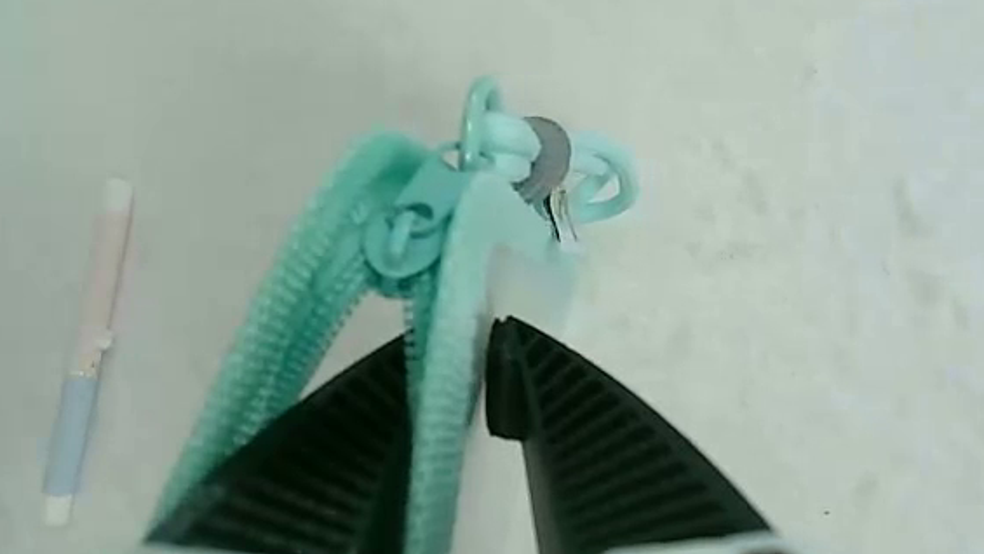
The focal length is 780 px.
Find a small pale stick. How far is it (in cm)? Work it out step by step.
Position in the image: (87, 351)
Edge pixels: (52, 527), (125, 182)
Apparent size = sqrt((125 - 52)**2 + (527 - 182)**2) = 353 px
True size ~ 13.9 cm
Depth = focal length * true size / apparent size = 780 * 13.9 / 353 = 30.7 cm
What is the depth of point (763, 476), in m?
0.267
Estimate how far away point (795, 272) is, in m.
0.268
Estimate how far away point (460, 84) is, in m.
0.293
